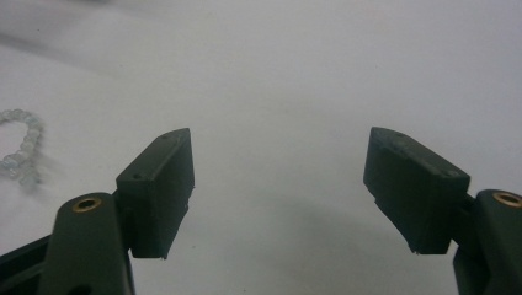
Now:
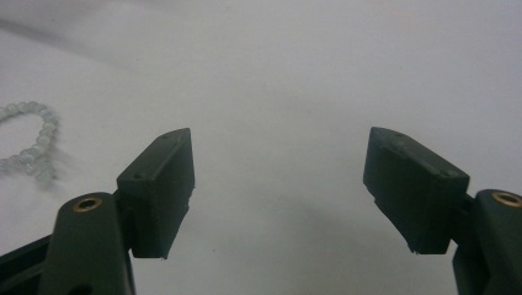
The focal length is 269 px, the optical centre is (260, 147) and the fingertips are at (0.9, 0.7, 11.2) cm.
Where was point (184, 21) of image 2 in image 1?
[168, 27]
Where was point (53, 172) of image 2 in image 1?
[37, 177]
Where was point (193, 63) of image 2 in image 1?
[178, 68]
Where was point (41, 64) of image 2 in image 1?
[26, 73]
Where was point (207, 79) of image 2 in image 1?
[191, 83]
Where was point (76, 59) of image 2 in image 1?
[61, 67]
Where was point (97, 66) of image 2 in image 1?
[82, 73]
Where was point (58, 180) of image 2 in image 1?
[42, 184]
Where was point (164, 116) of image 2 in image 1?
[148, 120]
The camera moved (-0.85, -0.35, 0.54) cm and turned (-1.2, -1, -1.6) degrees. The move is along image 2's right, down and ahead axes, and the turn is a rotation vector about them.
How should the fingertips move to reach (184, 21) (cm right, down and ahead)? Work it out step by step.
In image 1: (168, 27)
Lens distortion: small
Corrected for the turn = (168, 27) rotated by (1.2, 1, 1.6) degrees = (176, 18)
Shift in x = 176 − 184 = -8 px, too small to triangulate
Depth ≈ 20.7 cm
Right of the camera = (x − centre x) × depth ÷ focal length = (184 − 260) × 20.7 ÷ 269 = -5.8 cm
Down from the camera = (y − centre y) × depth ÷ focal length = (21 − 147) × 20.7 ÷ 269 = -9.7 cm
From the fingertips = (right, down, depth) − fingertips = (-5.8, -9.7, 20.7) − (0.9, 0.7, 11.2) = (-6.7, -10.4, 9.5) cm
Between the fingers? no
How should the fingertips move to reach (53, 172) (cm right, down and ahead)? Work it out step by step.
In image 1: (37, 177)
Lens distortion: small
Corrected for the turn = (37, 177) rotated by (1.2, 1, 1.6) degrees = (45, 165)
Shift in x = 45 − 53 = -8 px, too small to triangulate
Depth ≈ 14.3 cm
Right of the camera ≈ -11.2 cm
Down from the camera ≈ 1.4 cm
From the fingertips = (right, down, depth) − fingertips = (-11.2, 1.4, 14.3) − (0.9, 0.7, 11.2) = (-12.1, 0.7, 3.1) cm
Between the fingers? no
